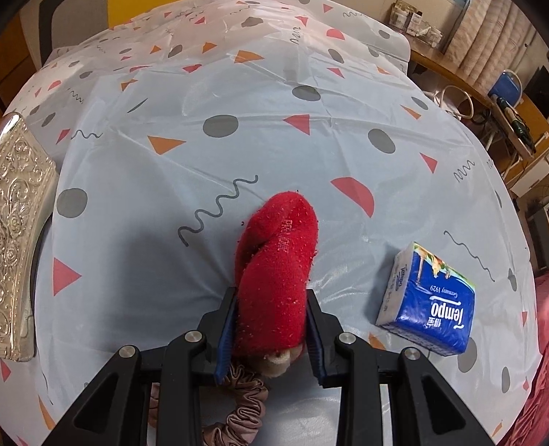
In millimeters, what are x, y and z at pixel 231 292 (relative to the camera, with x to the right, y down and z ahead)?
(-21, 34, 103)

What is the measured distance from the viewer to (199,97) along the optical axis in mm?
188

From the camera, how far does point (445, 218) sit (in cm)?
16.2

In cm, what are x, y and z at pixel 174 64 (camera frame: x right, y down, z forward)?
(-13.8, -22.7, 23.2)

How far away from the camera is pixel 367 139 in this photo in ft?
0.623

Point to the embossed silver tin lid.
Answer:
(9,236)

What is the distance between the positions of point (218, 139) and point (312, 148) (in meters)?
0.076

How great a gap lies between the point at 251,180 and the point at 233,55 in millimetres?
163

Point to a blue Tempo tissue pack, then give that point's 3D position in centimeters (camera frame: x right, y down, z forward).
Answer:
[431,309], at (9.1, 4.8, 9.9)

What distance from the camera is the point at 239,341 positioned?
0.287 ft

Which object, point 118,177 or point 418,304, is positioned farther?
point 118,177

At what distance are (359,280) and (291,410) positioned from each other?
0.089 m

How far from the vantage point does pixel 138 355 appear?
0.059 m

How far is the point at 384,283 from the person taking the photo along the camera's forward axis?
0.131 meters

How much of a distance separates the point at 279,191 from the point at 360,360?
0.384ft

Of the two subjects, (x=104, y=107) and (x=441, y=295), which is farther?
(x=104, y=107)

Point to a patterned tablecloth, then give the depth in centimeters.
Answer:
(238, 145), 16.8 centimeters

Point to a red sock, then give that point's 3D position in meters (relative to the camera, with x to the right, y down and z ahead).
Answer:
[278, 269], at (0.002, 0.020, 0.096)

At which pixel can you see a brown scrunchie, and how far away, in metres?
(238, 410), 0.079 metres

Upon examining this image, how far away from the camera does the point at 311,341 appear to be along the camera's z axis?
0.081 m

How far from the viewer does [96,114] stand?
6.80 inches

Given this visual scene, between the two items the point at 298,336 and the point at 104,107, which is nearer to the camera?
the point at 298,336
